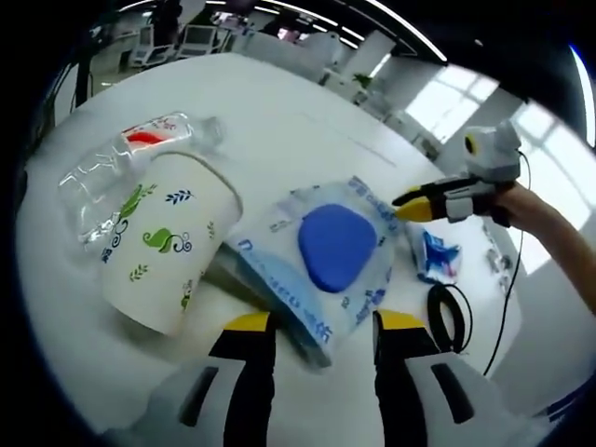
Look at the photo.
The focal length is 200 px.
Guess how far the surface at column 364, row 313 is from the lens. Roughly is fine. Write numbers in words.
Fifteen centimetres.

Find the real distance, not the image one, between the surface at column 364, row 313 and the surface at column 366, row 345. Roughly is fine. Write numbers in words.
Three centimetres.

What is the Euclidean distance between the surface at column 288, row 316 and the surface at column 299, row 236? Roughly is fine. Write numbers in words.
Seven centimetres.

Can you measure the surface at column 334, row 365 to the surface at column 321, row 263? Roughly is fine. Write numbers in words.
Eight centimetres.

